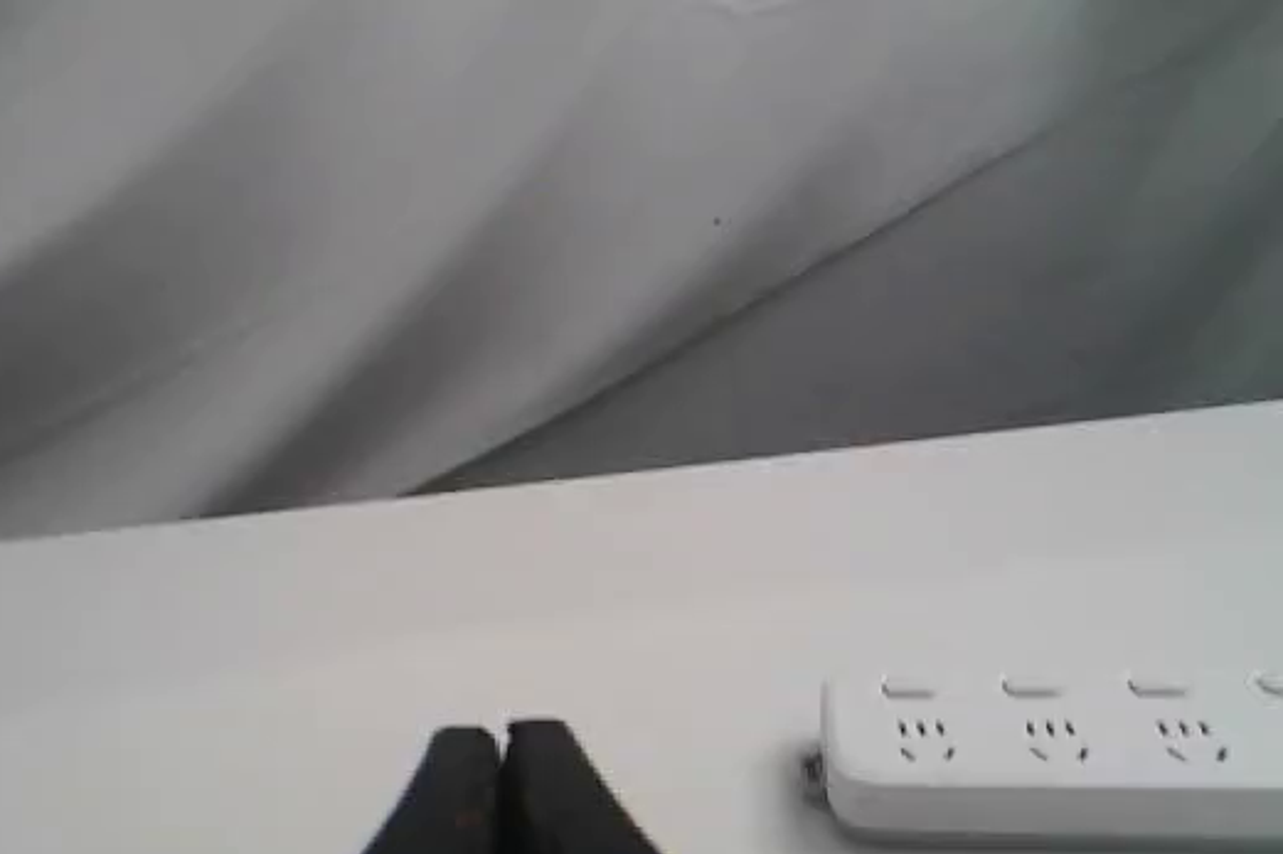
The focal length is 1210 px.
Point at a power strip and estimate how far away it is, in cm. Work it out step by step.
Position in the image: (1047, 761)
Edge pixels: (1050, 685), (1050, 842)
Span in the image = 842 - 685 = 157 px
Physical span ≈ 5.7 cm
Distance from the camera = focal length × physical span / span in the image = 1210 × 5.7 / 157 = 43.9 cm
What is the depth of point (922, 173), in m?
0.993
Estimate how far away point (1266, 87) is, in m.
1.001
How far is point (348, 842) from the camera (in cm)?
47.0
